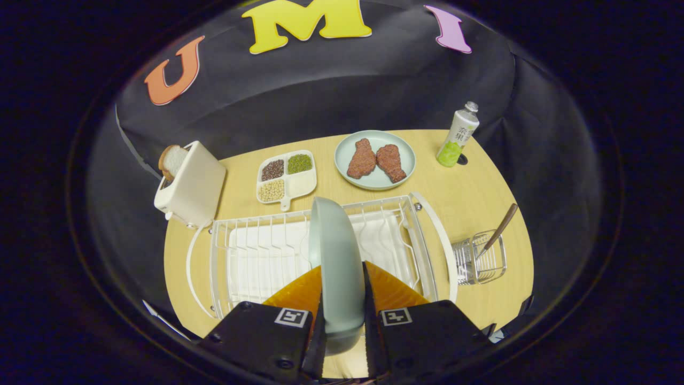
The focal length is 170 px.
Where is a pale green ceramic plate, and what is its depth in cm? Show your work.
Location: (376, 181)
Endpoints: (334, 160), (415, 160)
Apparent size = 415 - 334 = 81 px
Actual size ≈ 21.2 cm
Depth = focal length · actual size / apparent size = 170 · 21.2 / 81 = 44.5 cm
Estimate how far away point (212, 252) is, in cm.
24.9
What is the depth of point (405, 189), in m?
0.390
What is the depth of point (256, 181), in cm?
43.5
